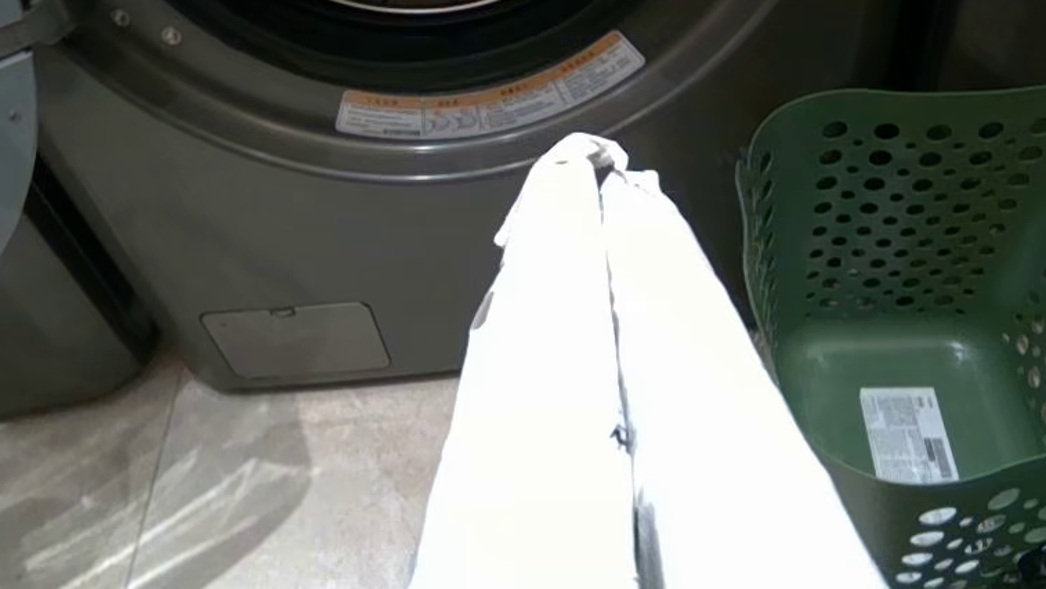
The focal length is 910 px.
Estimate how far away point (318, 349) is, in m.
0.861
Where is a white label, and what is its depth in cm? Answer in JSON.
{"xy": [904, 419], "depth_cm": 82.3}
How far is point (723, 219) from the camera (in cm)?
78.3
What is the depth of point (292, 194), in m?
0.712
